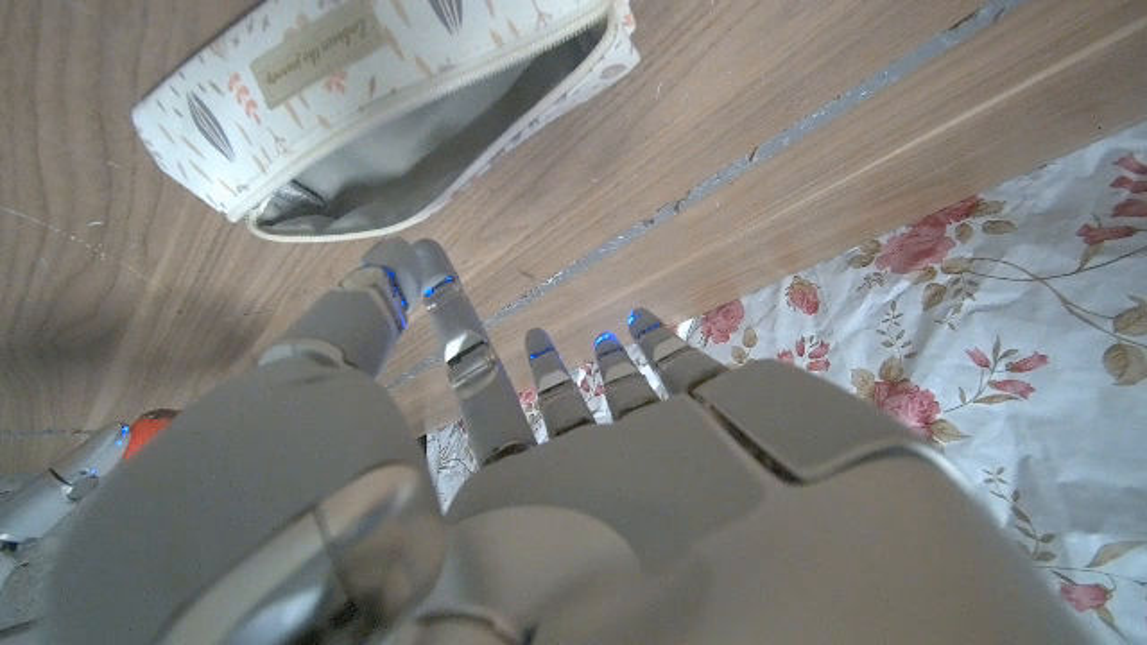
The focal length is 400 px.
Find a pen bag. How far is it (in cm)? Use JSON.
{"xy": [413, 99], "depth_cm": 14.0}
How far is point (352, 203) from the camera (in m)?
0.22
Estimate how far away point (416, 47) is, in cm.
13.3
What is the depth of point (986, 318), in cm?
35.9
